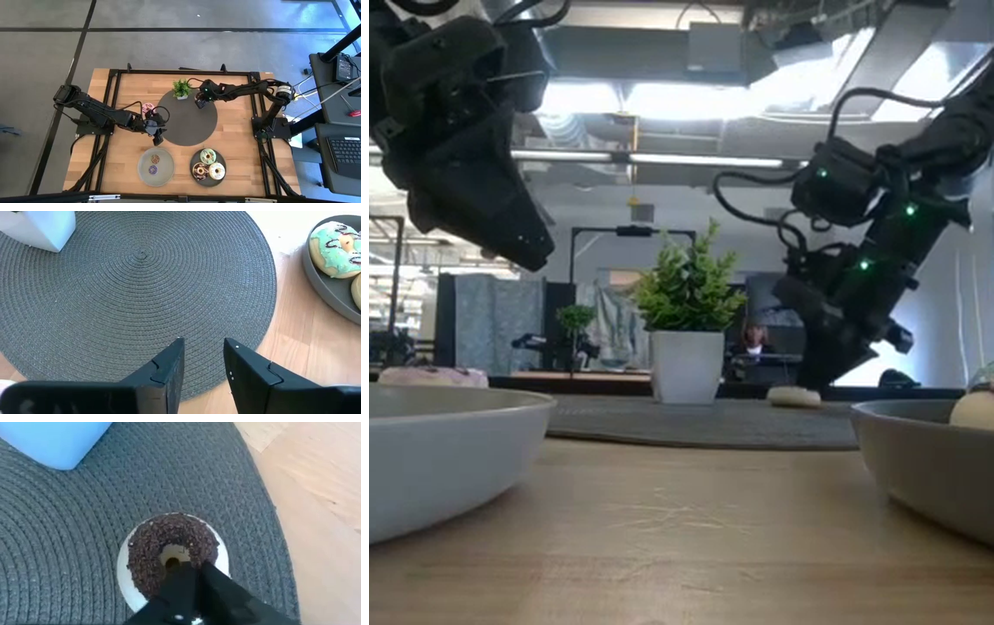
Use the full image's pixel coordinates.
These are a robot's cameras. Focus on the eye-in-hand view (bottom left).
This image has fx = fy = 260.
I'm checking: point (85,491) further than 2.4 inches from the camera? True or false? true
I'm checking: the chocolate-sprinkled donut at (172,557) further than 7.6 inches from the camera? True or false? false
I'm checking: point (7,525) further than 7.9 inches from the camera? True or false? false
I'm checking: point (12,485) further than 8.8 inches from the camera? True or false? false
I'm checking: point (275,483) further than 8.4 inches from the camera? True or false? false
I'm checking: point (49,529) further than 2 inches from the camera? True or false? true
